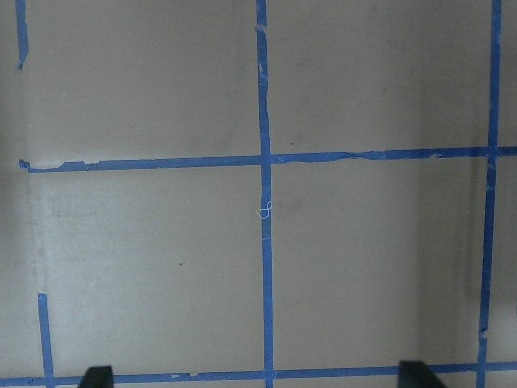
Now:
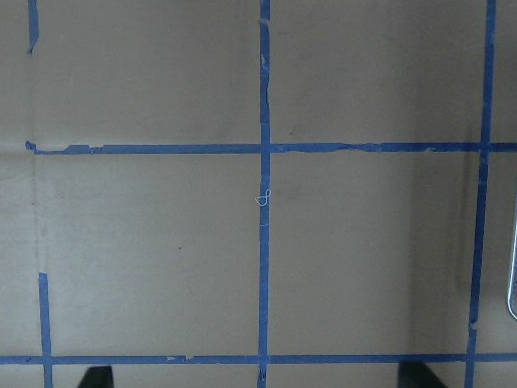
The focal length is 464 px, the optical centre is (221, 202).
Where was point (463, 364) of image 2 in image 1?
[473, 373]
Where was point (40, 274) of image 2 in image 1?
[39, 295]
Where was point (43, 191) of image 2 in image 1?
[39, 210]
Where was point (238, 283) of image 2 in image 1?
[241, 298]
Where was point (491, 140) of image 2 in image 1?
[499, 144]
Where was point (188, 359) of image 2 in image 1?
[192, 376]
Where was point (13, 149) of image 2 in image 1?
[7, 168]
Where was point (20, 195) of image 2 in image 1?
[16, 215]
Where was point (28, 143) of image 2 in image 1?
[22, 161]
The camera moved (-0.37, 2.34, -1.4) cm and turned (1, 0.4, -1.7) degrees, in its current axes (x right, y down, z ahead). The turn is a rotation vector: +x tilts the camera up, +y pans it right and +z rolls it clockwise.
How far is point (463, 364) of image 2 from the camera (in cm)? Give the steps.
Match in image 1: (473, 373)
Lens distortion: small
Corrected for the turn = (473, 373) rotated by (-1, -0.4, 1.7) degrees = (465, 389)
Shift in y = 389 − 364 = 25 px
Pixels from centre = 389 − 202 = 187 px
Depth = (focal length × move down − pixels from centre × move ahead) ÷ shift = (464 × 2.34 − 187 × (-1.4)) ÷ 25 = (1085.76 − (-261.8)) ÷ 25 = 1347.56 ÷ 25 = 53.9 cm
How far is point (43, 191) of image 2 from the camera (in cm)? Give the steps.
Match in image 1: (39, 210)
Lens distortion: small
Corrected for the turn = (39, 210) rotated by (-1, -0.4, 1.7) degrees = (35, 213)
Shift in y = 213 − 191 = 22 px
Pixels from centre = 213 − 202 = 11 px
Depth = (focal length × move down − pixels from centre × move ahead) ÷ shift = (464 × 2.34 − 11 × (-1.4)) ÷ 22 = (1085.76 − (-15.4)) ÷ 22 = 1101.16 ÷ 22 = 50.1 cm
